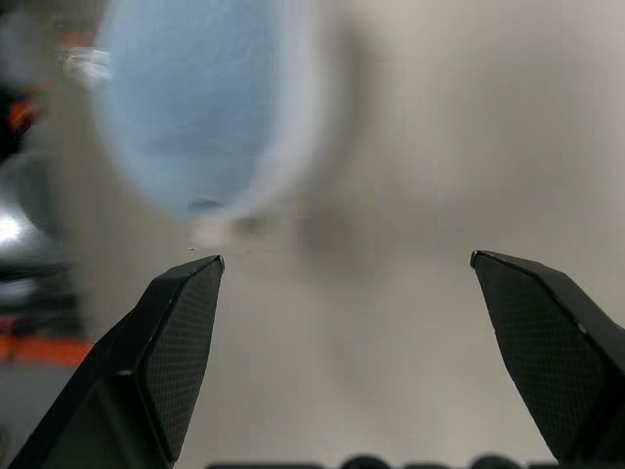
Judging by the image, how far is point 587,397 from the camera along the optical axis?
0.063 metres

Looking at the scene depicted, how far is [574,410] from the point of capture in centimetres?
6.6

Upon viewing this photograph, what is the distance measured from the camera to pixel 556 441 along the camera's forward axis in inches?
2.79

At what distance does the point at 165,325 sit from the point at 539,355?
0.072m

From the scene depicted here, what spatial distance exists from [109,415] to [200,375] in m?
0.027

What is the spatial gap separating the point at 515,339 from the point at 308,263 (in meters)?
0.091

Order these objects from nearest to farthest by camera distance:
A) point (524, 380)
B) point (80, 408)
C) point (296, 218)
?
point (80, 408) → point (524, 380) → point (296, 218)

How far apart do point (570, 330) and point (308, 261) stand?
10.7cm

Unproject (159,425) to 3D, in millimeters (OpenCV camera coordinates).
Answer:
(-25, 32, 65)

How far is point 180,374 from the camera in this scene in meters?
0.073

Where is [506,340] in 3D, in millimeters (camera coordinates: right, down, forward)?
(46, 25, 90)

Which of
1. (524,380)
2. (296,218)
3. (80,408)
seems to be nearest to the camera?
(80,408)

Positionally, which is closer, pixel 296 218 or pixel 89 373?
pixel 89 373

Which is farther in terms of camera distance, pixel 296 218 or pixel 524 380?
pixel 296 218

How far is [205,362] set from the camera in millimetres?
89

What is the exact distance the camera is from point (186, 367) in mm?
76

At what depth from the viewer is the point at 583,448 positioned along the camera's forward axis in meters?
0.064

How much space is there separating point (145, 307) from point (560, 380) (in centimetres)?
7.7

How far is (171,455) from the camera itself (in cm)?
6.9

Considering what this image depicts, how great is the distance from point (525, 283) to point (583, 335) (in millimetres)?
19

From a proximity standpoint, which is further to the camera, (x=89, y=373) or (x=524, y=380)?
(x=524, y=380)

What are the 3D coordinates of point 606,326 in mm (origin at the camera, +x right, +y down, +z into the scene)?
(51, 16, 65)

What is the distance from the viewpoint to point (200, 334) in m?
0.085
